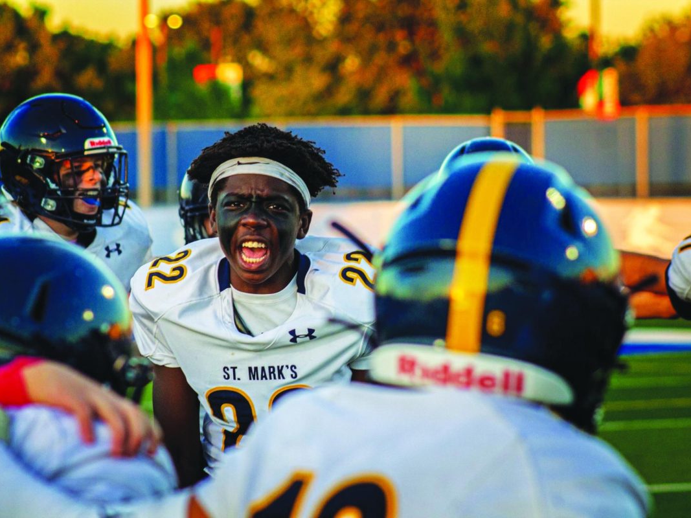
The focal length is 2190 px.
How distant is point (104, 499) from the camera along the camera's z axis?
9.82 feet

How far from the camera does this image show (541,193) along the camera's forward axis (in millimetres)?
3383

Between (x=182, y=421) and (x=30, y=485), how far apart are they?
3.67 meters

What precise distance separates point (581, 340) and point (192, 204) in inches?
236

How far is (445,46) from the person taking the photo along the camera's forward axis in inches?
2613

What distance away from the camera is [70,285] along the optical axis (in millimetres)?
3436

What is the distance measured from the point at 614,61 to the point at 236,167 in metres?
71.4

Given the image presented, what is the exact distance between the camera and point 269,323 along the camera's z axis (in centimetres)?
658

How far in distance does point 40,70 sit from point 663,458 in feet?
161

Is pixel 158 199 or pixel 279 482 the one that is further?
pixel 158 199

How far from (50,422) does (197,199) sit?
5.95 meters

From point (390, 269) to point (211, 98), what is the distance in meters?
51.6

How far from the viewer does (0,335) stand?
3352 millimetres

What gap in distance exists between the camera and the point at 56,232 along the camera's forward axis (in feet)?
29.1

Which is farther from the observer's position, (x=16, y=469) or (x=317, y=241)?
(x=317, y=241)

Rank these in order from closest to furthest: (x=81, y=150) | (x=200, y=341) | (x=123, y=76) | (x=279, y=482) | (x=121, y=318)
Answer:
(x=279, y=482) < (x=121, y=318) < (x=200, y=341) < (x=81, y=150) < (x=123, y=76)

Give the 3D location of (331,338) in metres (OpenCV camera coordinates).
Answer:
(-0.04, 0.24, 6.49)

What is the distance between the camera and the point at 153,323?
21.7 feet

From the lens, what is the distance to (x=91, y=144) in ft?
29.5

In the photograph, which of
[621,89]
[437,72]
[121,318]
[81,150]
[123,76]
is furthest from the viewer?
[621,89]

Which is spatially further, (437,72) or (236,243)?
(437,72)

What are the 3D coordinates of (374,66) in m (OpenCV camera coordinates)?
(1.01, -6.65, 75.37)

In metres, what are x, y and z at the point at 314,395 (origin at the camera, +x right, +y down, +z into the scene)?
(-0.04, 0.20, 3.11)
